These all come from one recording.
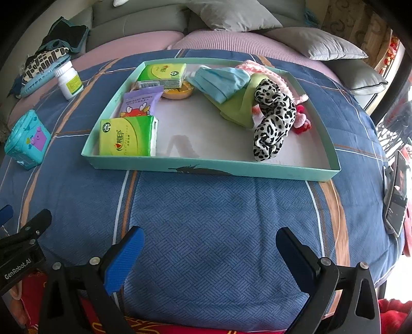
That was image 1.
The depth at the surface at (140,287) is 10 centimeters.
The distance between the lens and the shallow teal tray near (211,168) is 14 centimeters.
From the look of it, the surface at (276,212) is 14 centimeters from the camera.
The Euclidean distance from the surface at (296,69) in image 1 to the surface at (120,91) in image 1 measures 44 centimeters.
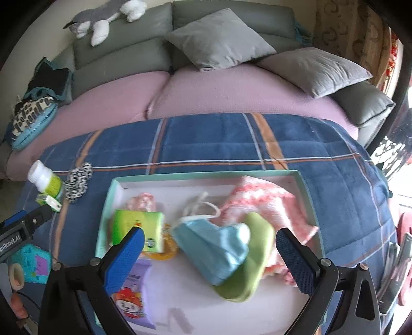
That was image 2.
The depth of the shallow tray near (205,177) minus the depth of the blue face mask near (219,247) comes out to 9 centimeters.
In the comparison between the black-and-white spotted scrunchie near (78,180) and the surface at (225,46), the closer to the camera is the black-and-white spotted scrunchie near (78,180).
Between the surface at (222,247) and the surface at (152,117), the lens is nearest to the surface at (222,247).
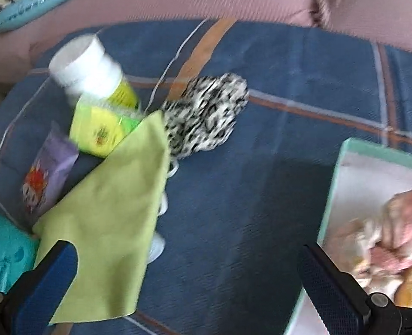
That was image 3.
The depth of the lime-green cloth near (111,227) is 16 centimeters.
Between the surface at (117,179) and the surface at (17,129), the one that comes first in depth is the surface at (117,179).
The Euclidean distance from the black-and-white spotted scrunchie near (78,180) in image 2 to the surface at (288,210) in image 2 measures 36 centimeters.
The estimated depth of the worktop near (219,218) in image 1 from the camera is 13 centimeters.
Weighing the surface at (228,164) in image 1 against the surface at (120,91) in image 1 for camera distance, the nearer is the surface at (228,164) in image 1.
